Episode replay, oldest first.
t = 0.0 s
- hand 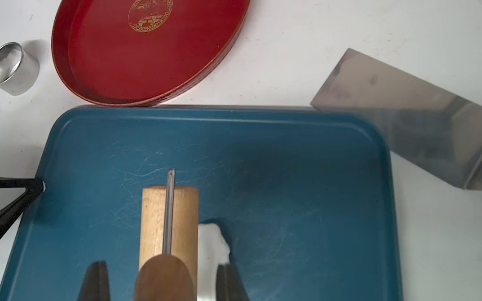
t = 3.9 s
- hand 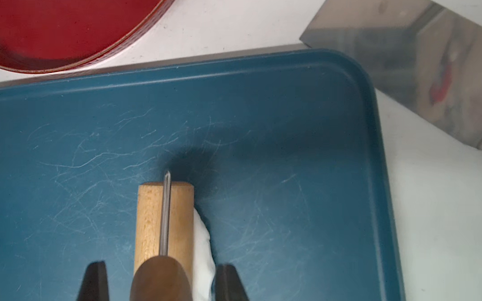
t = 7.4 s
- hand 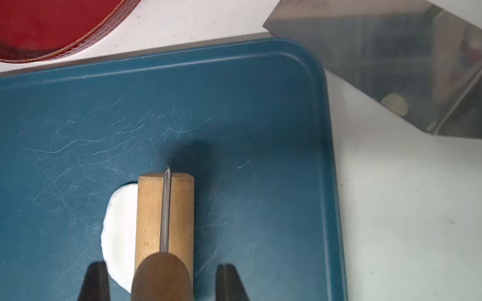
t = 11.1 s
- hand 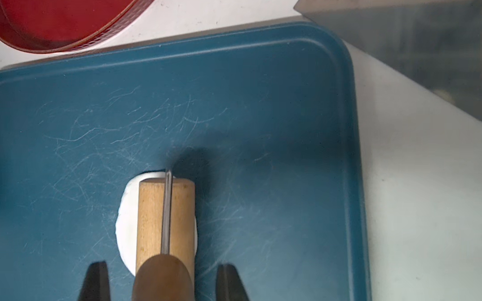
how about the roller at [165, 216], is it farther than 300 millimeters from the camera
No.
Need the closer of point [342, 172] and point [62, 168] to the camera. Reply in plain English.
point [342, 172]
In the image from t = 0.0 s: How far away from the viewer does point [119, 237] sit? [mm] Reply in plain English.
About 314 millimeters from the camera.
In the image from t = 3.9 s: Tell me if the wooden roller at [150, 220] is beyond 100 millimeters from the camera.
Yes.
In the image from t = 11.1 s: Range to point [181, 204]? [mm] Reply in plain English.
The camera is 189 millimeters from point [181, 204].
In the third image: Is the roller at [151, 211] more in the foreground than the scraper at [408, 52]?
Yes.
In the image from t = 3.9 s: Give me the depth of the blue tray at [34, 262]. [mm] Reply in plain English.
It's about 247 millimeters away.
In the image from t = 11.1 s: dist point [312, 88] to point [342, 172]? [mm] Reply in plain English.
It's about 55 millimeters.
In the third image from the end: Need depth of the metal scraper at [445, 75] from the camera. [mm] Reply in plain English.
The metal scraper at [445, 75] sits about 233 millimeters away.
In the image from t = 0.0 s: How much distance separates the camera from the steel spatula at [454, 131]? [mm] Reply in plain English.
Roughly 295 millimeters from the viewpoint.
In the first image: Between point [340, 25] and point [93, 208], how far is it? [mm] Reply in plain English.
About 333 millimeters.
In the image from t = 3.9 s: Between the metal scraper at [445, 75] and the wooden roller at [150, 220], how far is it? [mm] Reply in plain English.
Somewhere around 220 millimeters.
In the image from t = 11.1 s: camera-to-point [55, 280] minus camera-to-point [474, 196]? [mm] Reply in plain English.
by 63 millimeters
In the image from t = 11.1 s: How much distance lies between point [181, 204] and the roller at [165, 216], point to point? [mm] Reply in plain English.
I'd say 24 millimeters.
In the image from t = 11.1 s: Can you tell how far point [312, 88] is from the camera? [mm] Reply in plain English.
Its depth is about 216 millimeters.
